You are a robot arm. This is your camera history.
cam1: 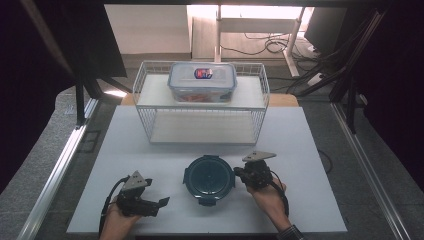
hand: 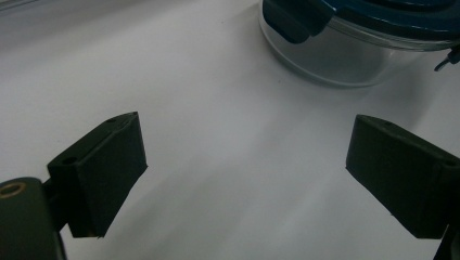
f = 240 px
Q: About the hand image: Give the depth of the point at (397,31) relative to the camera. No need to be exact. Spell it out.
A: Twelve centimetres.
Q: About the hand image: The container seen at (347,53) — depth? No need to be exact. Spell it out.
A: Twenty centimetres.
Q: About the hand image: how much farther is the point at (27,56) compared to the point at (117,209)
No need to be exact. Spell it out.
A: Eight centimetres.
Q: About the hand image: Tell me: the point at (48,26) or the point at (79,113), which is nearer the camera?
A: The point at (79,113).
